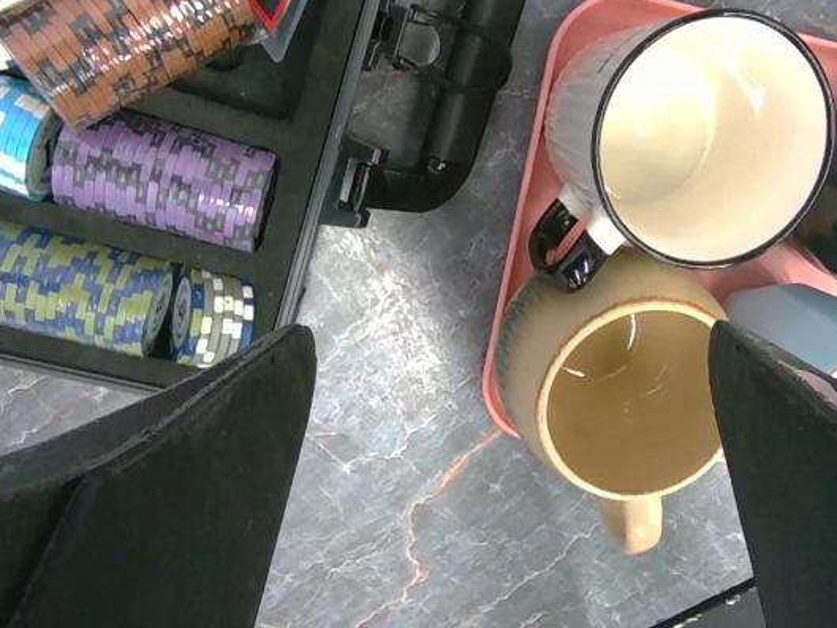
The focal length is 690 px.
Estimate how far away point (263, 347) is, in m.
0.12
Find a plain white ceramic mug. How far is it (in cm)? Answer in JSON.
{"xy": [690, 102], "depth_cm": 31.7}
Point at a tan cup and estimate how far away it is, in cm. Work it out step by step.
Location: (647, 413)
Edge pixels: (535, 278), (708, 467)
Apparent size = √((708 − 535)² + (467 − 278)²) = 256 px
Real size ≈ 10.3 cm
Distance from the camera = focal length × real size ÷ apparent size = 690 × 10.3 ÷ 256 = 27.8 cm
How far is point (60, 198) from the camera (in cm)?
23.4
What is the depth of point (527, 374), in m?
0.26
